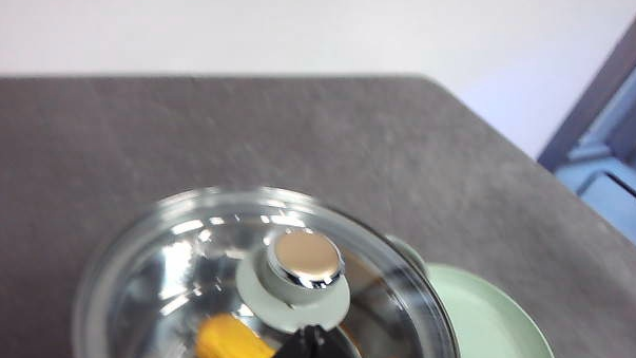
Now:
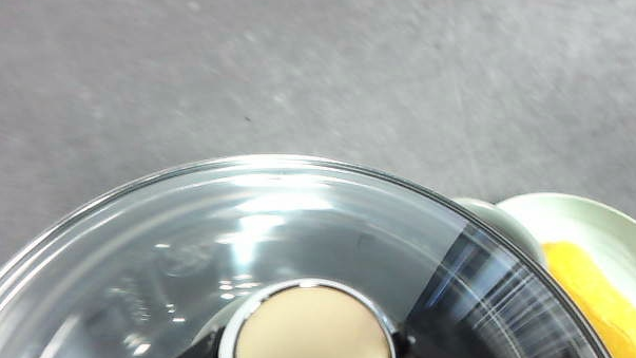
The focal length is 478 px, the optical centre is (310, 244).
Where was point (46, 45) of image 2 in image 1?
[102, 128]
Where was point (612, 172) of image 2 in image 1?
[490, 266]
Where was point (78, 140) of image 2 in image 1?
[120, 189]
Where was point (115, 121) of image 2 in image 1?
[148, 182]
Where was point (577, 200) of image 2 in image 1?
[463, 275]
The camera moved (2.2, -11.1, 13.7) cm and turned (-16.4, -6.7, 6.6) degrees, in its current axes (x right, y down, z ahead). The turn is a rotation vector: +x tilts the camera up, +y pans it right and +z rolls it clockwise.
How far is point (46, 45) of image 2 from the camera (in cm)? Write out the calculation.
In image 1: (102, 128)
Lens distortion: small
Without the rotation = (102, 128) rotated by (16.4, 6.7, -6.6) degrees = (126, 2)
Parallax in x = 126 - 46 = 80 px
Pixels from centre = 126 - 310 = -184 px
Depth = (focal length * move right - pixels from centre * move ahead) / parallax = (478 * 2.2 - (-184) * 13.7) / 80 = (1051.6 - (-2520.8)) / 80 = 3572.4 / 80 = 44.7 cm
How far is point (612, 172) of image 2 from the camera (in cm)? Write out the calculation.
In image 1: (490, 266)
Lens distortion: small
Without the rotation = (490, 266) rotated by (16.4, 6.7, -6.6) degrees = (558, 98)
Parallax in y = 98 - 172 = -74 px
Pixels from centre = 98 - 244 = -146 px
Depth = (focal length * move down - pixels from centre * move ahead) / parallax = (478 * (-11.1) - (-146) * 13.7) / (-74) = (-5305.8 - (-2000.2)) / (-74) = -3305.6 / (-74) = 44.7 cm
